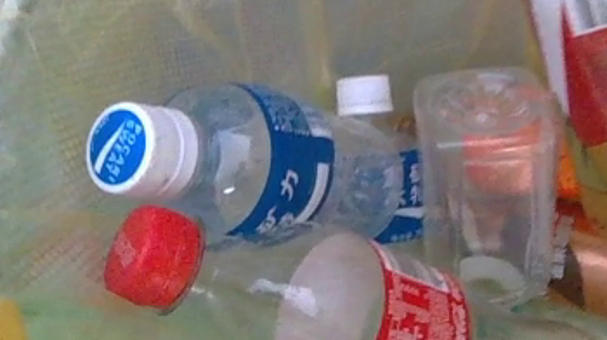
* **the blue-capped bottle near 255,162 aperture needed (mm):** 59
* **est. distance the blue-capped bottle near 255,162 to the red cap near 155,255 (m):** 0.048
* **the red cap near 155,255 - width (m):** 0.028
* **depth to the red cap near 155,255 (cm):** 20.9
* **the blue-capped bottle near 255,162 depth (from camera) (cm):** 23.9
